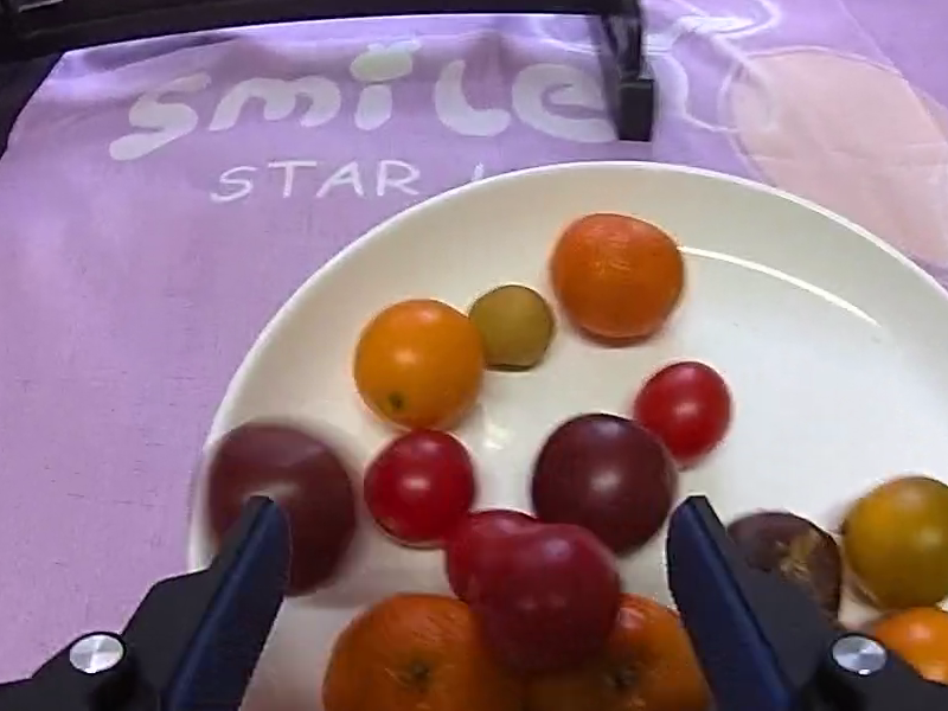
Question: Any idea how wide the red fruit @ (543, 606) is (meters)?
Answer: 0.029 meters

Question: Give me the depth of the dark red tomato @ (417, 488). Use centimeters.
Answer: 18.1 centimeters

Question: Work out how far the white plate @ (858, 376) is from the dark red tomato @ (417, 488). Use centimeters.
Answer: 15.6 centimeters

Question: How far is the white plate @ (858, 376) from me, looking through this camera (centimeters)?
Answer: 22.7 centimeters

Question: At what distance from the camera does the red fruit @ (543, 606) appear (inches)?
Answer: 5.2 inches

